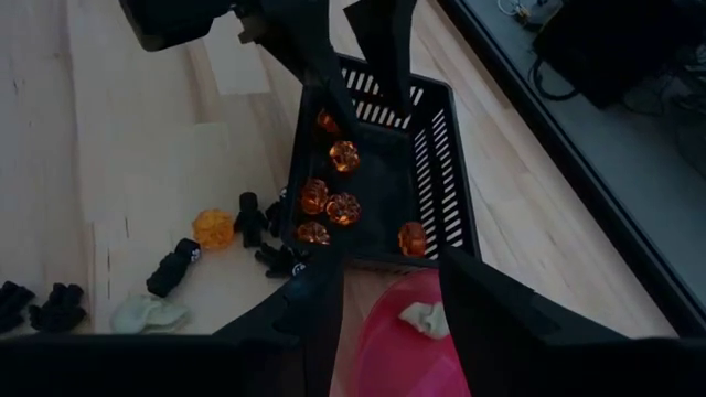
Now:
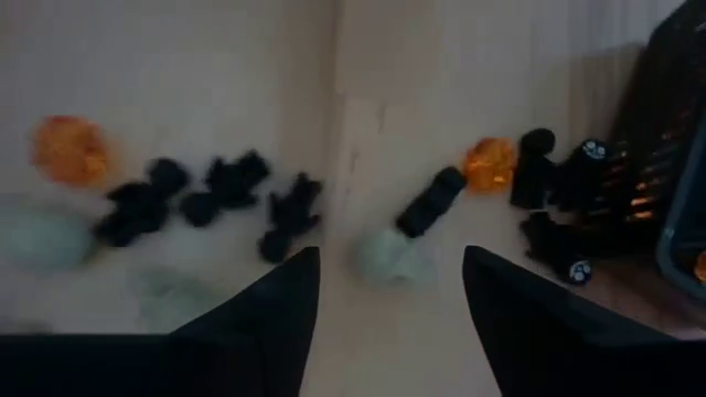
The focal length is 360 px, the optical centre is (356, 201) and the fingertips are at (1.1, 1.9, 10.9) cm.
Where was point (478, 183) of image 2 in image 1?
[207, 242]
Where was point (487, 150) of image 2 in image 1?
[203, 218]
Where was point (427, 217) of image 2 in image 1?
[173, 278]
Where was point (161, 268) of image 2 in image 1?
out of view
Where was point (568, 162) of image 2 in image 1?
[271, 206]
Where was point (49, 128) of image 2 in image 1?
out of view
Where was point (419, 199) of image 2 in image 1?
[160, 267]
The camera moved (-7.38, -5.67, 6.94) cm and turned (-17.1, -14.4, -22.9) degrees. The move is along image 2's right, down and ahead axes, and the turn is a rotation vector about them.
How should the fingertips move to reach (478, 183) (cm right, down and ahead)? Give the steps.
Same point in image 1: (207, 242)
Lens distortion: small
Corrected for the turn = (207, 242) rotated by (17.1, 14.4, 22.9) degrees = (317, 95)
Parallax in x = 317 − 478 = -161 px
Pixels from centre = 317 − 356 = -39 px
Depth = (focal length × move right − pixels from centre × move ahead) / parallax = (360 × (-7.38) − (-39) × 6.94) / (-161) = (-2656.8 − (-270.66)) / (-161) = -2386.14 / (-161) = 14.8 cm
Right of the camera = (x − centre x) × depth / focal length = (478 − 356) × 14.8 / 360 = 5.0 cm
Down from the camera = (y − centre y) × depth / focal length = (183 − 201) × 14.8 / 360 = -0.7 cm
Offset = (right, down, depth) − fingertips = (5.0, -0.7, 14.8) − (1.1, 1.9, 10.9) = (3.9, -2.6, 3.9) cm
Between the fingers? no
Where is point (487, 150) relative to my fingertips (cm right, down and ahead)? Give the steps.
Same point in image 1: (203, 218)
Lens distortion: small
Corrected for the turn = (203, 218) rotated by (17.1, 14.4, 22.9) degrees = (321, 70)
Parallax in x = 321 − 487 = -166 px
Pixels from centre = 321 − 356 = -35 px
Depth = (focal length × move right − pixels from centre × move ahead) / parallax = (360 × (-7.38) − (-35) × 6.94) / (-166) = (-2656.8 − (-242.9)) / (-166) = -2413.9 / (-166) = 14.5 cm
Right of the camera = (x − centre x) × depth / focal length = (487 − 356) × 14.5 / 360 = 5.3 cm
Down from the camera = (y − centre y) × depth / focal length = (150 − 201) × 14.5 / 360 = -2.1 cm
Offset = (right, down, depth) − fingertips = (5.3, -2.1, 14.5) − (1.1, 1.9, 10.9) = (4.2, -4.0, 3.6) cm
Between the fingers? no
